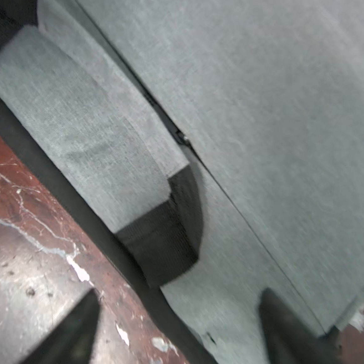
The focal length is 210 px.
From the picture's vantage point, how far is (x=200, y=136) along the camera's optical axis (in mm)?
132

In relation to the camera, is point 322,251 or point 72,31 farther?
point 322,251

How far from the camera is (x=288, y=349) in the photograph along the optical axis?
2.88 inches

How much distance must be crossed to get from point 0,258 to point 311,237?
20.7 centimetres

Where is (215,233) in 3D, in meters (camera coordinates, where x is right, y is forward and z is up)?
(0.021, 0.132, -0.030)

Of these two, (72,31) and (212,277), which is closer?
(72,31)

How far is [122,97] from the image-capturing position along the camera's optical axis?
0.12 meters

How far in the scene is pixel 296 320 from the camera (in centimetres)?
7.4

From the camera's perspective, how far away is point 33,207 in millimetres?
141

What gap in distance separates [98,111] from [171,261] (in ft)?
0.30

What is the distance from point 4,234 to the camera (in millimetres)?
138

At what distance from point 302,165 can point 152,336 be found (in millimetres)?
154

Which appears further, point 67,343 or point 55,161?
point 55,161

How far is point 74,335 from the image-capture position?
74mm

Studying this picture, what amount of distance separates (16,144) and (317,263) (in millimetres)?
201

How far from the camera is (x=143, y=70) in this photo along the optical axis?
0.13m

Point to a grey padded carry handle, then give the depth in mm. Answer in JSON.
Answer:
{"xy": [91, 150], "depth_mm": 121}

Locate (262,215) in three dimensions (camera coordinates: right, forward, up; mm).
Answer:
(51, 136, -20)
